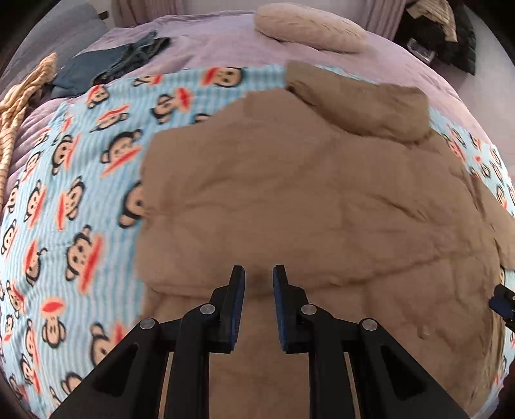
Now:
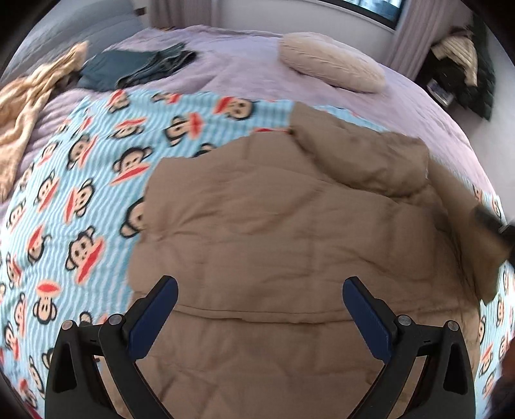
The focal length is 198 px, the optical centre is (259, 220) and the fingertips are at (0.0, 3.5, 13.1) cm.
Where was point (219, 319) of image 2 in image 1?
[258, 296]
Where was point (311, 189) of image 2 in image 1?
[327, 139]
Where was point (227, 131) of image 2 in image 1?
[219, 99]
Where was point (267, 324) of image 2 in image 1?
[313, 291]
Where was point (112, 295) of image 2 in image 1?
[121, 297]
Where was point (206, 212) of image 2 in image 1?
[216, 179]
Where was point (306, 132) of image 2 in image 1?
[307, 86]
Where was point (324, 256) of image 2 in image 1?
[356, 206]
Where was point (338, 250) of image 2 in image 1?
[368, 199]
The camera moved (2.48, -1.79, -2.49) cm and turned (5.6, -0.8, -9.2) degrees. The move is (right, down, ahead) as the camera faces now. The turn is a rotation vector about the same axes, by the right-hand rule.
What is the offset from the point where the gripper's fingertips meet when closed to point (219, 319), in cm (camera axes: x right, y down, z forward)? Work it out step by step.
Match in image 1: (258, 296)
Lens distortion: too large to triangulate
Depth ≈ 15.9 cm
Right of the camera ≈ -3.6 cm
Down from the camera ≈ 8.9 cm
From the fingertips = (right, down, depth) - fingertips = (-3.6, 8.9, 15.9) - (0.0, 3.5, 13.1) = (-3.6, 5.4, 2.8) cm
Between the fingers? no
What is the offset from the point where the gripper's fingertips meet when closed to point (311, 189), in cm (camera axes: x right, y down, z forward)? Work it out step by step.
Match in image 1: (327, 139)
Lens distortion: too large to triangulate
Depth ≈ 21.1 cm
Right of the camera ≈ 5.7 cm
Down from the camera ≈ -3.3 cm
From the fingertips = (right, down, depth) - fingertips = (5.7, -3.3, 21.1) - (0.0, 3.5, 13.1) = (5.7, -6.8, 8.0) cm
Between the fingers? no
